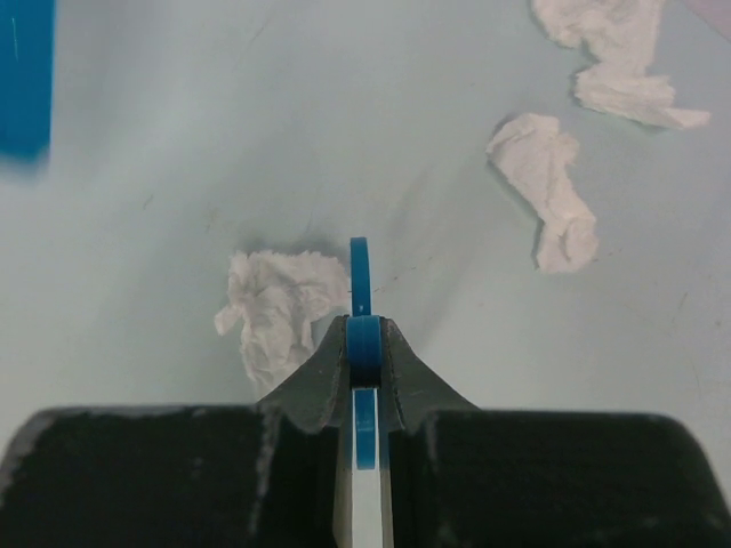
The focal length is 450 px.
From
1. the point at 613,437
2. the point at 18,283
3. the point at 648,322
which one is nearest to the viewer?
the point at 613,437

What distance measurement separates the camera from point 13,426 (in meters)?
0.240

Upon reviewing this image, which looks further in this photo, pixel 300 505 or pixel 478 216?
pixel 478 216

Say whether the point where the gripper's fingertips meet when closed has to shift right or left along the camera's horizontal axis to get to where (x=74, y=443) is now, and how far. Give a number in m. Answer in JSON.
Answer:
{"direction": "left", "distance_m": 0.021}

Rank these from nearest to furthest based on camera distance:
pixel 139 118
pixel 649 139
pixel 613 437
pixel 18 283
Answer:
pixel 613 437, pixel 18 283, pixel 139 118, pixel 649 139

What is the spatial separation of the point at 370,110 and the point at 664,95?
26.1 cm

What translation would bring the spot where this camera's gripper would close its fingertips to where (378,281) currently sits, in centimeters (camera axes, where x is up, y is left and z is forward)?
(1.4, -0.6, 15.0)

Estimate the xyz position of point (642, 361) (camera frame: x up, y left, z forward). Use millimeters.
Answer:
(-63, -203, 331)

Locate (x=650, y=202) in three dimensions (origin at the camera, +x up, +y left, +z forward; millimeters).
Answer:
(61, -230, 364)

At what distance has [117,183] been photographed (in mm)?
277

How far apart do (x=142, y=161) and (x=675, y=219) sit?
0.408 m

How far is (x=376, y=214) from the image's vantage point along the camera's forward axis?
309mm

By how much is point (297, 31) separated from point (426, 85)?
10.3 cm

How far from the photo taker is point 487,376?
30.2 cm

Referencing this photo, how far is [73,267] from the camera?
0.858 ft

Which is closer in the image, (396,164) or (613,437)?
(613,437)

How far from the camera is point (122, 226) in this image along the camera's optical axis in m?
0.272

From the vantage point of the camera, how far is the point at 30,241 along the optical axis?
0.260 m

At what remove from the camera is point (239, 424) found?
34 millimetres

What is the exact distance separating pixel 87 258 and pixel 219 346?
9.4 centimetres

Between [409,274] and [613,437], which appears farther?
[409,274]

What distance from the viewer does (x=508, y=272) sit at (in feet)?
1.054

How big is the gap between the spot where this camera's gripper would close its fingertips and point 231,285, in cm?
15.5

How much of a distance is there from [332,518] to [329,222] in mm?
249

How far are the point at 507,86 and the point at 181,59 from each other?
9.67 inches

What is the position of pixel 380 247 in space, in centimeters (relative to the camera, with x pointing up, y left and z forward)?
(2.0, -0.7, 30.4)

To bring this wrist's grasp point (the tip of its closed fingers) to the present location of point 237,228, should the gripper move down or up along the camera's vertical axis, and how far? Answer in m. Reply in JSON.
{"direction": "up", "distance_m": 0.048}
